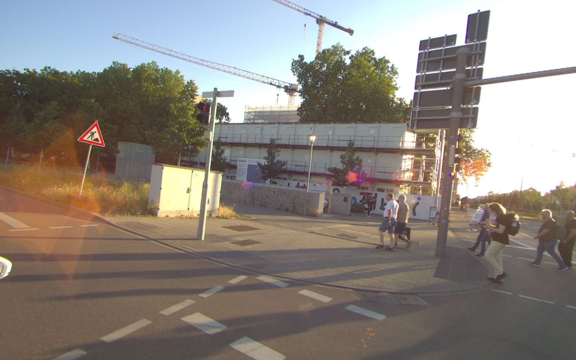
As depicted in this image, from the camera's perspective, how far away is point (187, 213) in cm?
1072

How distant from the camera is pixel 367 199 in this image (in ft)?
75.9

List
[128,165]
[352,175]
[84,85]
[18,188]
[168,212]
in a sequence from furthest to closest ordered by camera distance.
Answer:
[84,85], [128,165], [352,175], [18,188], [168,212]

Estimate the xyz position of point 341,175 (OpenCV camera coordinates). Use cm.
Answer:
(475, -111, 2701)

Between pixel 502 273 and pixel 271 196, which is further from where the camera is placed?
pixel 271 196

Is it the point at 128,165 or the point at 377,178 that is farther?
the point at 128,165

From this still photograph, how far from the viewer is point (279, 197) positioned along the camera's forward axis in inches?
764

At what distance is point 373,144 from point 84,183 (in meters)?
24.0

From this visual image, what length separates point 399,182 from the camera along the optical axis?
91.6ft

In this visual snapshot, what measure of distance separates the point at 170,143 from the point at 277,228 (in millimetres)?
6939

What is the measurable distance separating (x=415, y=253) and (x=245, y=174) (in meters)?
28.7

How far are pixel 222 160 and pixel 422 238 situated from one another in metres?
28.1

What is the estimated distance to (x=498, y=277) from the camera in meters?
6.57

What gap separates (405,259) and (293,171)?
25940 mm

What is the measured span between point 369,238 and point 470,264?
3.90 meters

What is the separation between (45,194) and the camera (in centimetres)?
1201

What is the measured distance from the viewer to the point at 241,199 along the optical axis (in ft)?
69.5

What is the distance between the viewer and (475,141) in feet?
158

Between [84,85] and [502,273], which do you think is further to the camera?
[84,85]

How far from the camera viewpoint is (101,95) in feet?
213

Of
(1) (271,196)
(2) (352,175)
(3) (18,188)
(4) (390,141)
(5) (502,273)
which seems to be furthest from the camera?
(2) (352,175)

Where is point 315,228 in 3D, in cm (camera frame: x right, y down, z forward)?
(117, 170, 1305)

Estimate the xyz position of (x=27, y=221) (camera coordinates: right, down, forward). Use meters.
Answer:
(-6.38, 0.79, 7.20)
